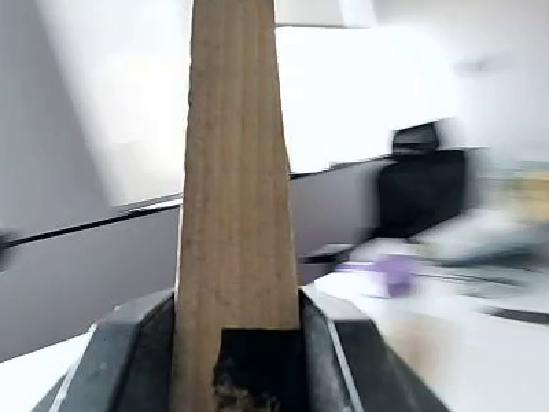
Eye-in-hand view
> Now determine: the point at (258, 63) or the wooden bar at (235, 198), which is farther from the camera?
That would be the point at (258, 63).
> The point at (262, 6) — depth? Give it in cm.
It's about 13.6 centimetres away.
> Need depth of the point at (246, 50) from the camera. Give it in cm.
Its depth is about 12.8 centimetres.
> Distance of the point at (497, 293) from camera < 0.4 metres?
no
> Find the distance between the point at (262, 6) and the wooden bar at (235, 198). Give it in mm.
I get 65 millimetres.
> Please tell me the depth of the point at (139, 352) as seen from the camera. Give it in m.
The point at (139, 352) sits about 0.065 metres away.
